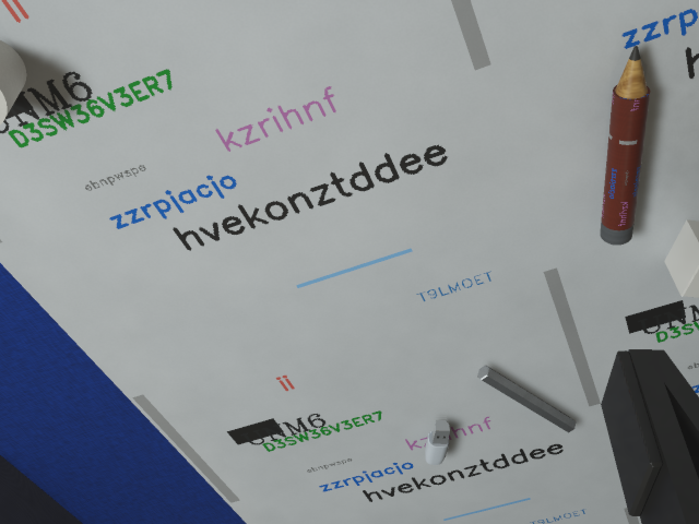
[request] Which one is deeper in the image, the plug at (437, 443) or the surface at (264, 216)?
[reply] I think the plug at (437, 443).
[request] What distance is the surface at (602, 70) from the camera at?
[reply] It's about 308 millimetres away.
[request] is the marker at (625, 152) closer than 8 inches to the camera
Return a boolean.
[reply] False
